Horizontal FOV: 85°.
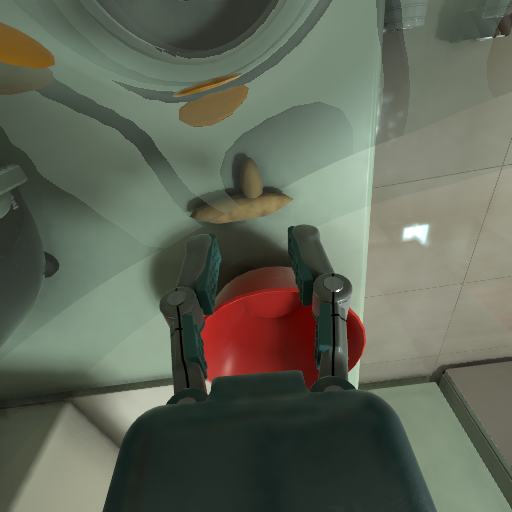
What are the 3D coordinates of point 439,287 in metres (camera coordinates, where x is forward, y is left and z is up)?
(1.408, -0.937, -0.161)

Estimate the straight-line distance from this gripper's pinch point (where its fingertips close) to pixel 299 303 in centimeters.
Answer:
13.5

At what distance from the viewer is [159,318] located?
25.2cm

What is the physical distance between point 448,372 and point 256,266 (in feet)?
6.779

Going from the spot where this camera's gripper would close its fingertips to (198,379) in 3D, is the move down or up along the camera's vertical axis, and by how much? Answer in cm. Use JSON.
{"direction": "down", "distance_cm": 3.4}

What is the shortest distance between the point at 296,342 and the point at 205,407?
0.643 ft

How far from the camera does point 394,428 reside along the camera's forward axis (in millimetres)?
51

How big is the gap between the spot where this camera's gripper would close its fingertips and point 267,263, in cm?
10.1

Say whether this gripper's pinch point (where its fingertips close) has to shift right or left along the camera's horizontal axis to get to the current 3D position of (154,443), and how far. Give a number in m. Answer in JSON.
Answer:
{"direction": "left", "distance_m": 0.018}

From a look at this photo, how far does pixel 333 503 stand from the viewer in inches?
1.70

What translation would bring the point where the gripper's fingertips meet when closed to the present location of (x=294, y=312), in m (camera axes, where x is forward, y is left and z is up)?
(0.126, -0.035, -0.050)

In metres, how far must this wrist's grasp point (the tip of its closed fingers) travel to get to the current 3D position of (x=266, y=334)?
0.146

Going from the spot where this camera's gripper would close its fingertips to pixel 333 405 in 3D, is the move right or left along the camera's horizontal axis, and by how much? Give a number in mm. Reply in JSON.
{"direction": "right", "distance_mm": 16}

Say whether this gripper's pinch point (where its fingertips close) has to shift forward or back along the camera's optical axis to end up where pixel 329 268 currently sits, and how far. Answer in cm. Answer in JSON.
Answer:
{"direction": "back", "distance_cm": 1.9}

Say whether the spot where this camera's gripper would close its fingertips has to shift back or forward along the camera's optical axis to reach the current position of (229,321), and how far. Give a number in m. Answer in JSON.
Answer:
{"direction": "forward", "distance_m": 0.112}

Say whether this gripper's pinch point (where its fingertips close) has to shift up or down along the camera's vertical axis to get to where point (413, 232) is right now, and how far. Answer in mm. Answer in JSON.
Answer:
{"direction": "up", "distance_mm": 104}

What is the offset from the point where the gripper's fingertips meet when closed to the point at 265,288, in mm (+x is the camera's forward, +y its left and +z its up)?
(37, -6, -18)

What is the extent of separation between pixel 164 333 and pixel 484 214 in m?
1.423

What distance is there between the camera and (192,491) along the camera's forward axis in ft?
0.150

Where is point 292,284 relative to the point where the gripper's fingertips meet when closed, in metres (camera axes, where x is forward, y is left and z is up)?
(0.042, -0.022, -0.016)
